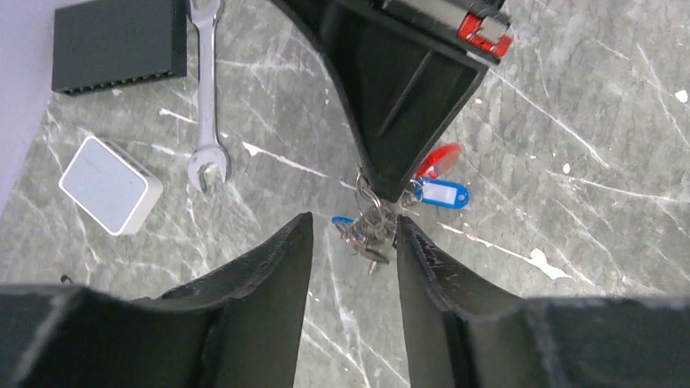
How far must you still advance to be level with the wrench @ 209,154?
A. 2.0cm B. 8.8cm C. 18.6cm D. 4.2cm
C
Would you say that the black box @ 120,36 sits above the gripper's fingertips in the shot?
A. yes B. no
A
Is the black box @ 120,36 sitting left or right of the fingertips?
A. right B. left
B
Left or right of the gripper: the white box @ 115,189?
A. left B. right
A
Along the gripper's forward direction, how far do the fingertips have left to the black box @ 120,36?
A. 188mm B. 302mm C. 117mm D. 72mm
B
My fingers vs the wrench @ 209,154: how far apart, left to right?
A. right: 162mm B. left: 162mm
B
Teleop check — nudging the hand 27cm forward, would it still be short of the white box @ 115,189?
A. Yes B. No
B
